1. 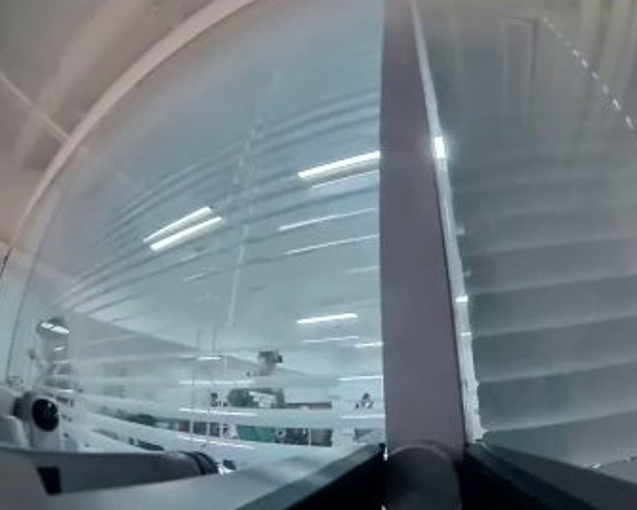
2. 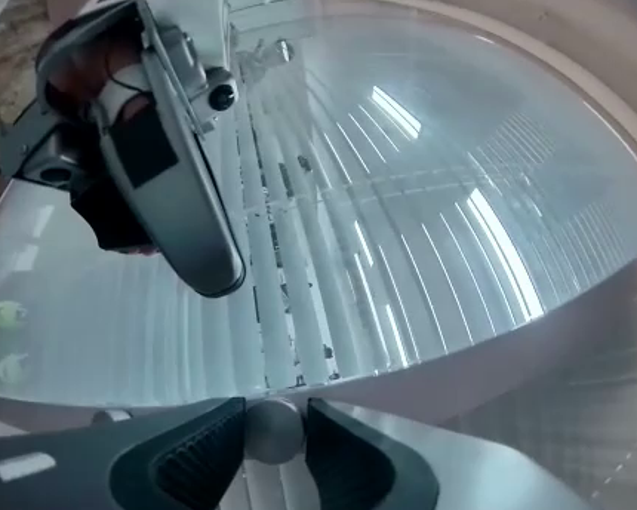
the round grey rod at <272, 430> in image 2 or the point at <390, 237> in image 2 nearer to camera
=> The round grey rod at <272, 430> in image 2 is in front.
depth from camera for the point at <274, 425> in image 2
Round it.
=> Maybe 0.09 meters.
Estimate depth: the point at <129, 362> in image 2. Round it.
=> Roughly 0.14 meters from the viewpoint.
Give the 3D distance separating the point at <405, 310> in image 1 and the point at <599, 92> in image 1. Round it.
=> 0.26 meters
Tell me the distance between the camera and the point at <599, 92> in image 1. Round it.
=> Roughly 0.16 meters.
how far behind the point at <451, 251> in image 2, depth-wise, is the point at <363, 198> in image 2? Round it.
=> Depth difference is 0.03 meters.
